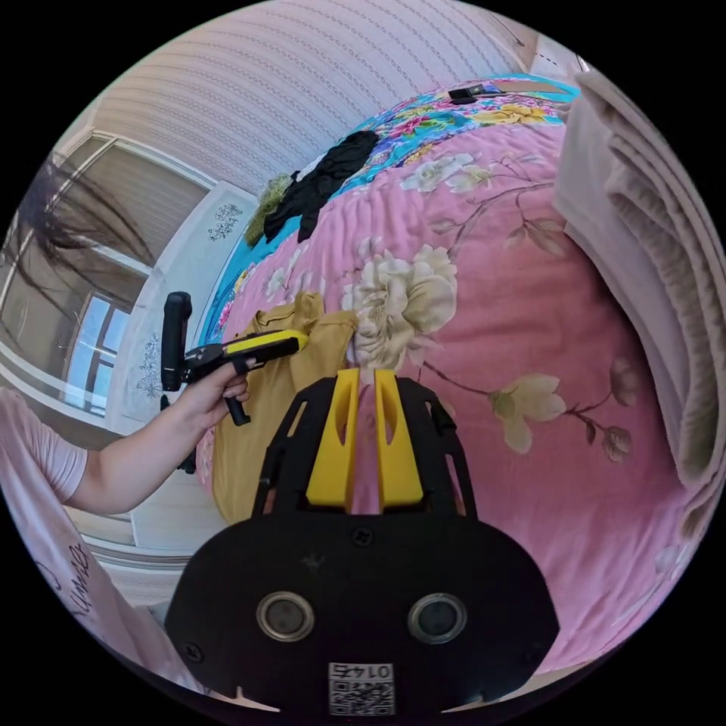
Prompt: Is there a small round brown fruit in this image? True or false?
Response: false

Prompt: Find a pink blanket and give the pixel.
Response: (x=513, y=318)

Prompt: Do you have the shirt in sight? True or false?
Response: true

